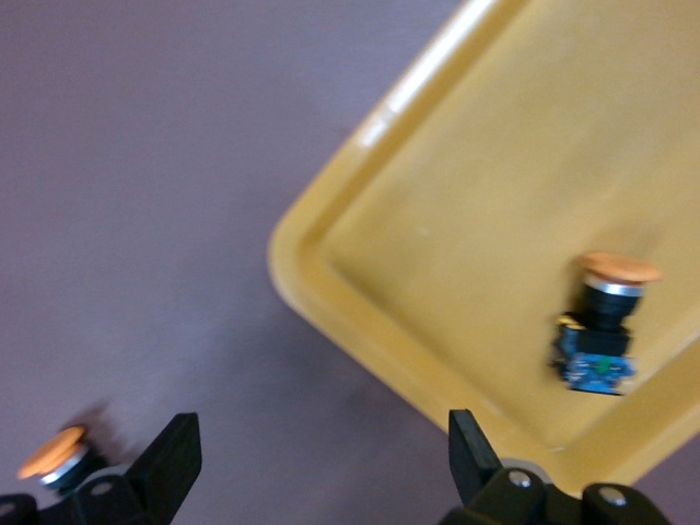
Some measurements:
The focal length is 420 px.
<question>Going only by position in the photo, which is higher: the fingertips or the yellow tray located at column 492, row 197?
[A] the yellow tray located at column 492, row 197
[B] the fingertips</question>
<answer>[A] the yellow tray located at column 492, row 197</answer>
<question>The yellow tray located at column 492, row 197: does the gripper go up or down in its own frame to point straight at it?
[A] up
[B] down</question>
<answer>[A] up</answer>
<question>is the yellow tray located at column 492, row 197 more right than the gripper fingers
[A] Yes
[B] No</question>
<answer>[A] Yes</answer>
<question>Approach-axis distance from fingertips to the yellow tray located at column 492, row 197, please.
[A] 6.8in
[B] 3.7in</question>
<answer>[B] 3.7in</answer>
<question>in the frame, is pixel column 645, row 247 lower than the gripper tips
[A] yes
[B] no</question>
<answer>[B] no</answer>
